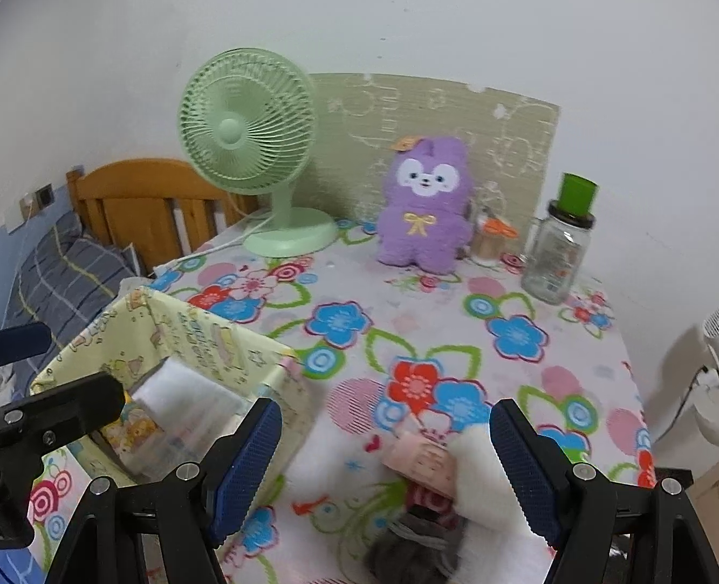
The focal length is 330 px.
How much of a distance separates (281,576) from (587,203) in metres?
0.514

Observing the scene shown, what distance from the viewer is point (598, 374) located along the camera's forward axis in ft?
1.043

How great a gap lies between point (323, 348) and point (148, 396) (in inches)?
7.88

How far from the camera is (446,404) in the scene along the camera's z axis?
29.5 cm

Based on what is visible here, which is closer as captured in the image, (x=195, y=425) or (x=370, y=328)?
(x=195, y=425)

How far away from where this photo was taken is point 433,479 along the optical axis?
8.85 inches

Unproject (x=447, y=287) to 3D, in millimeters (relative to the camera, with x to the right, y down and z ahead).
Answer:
(124, -8, 459)

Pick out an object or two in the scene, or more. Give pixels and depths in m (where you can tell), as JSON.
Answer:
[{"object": "clear bottle", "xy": [555, 255]}, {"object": "box", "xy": [280, 379], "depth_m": 0.204}]

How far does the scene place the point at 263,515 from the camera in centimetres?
20.2

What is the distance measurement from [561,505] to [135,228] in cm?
113.3

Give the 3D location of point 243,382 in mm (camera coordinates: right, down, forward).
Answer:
(-98, 74, 260)

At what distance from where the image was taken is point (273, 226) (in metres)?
0.558

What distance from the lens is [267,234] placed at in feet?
1.763

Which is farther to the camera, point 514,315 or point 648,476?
point 514,315

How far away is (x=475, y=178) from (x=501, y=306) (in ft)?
0.776

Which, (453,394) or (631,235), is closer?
(453,394)

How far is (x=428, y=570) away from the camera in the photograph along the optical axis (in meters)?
0.150

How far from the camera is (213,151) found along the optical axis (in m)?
0.393
